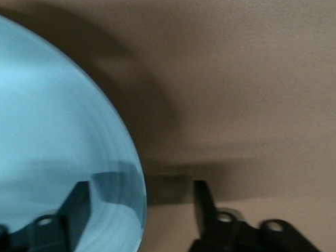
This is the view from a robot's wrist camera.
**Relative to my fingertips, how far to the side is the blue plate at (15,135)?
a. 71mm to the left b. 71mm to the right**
a.

